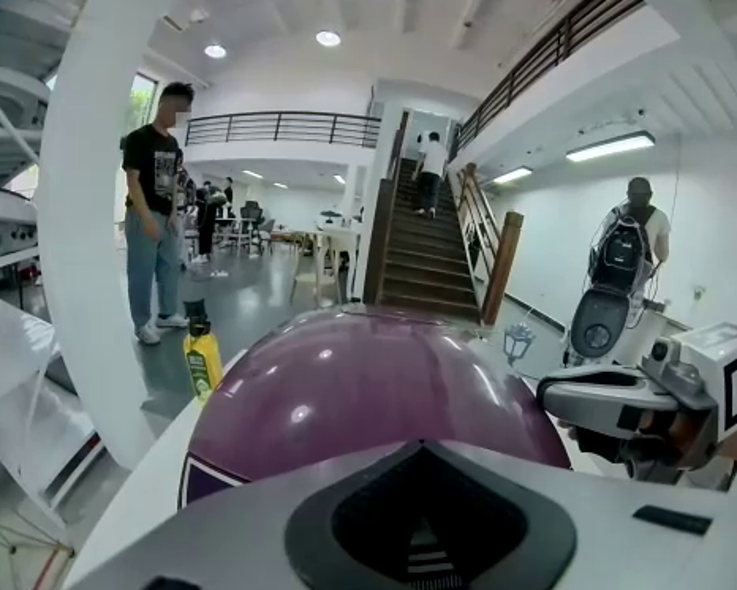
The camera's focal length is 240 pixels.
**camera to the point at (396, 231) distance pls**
Roughly 3.60 m

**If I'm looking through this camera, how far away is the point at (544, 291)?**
Roughly 3.06 m

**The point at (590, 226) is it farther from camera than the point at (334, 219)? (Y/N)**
N

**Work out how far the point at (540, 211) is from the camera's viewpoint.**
Roughly 3.42 m

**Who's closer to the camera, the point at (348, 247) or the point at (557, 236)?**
The point at (348, 247)

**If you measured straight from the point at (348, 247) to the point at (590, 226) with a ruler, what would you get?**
Roughly 3.08 m

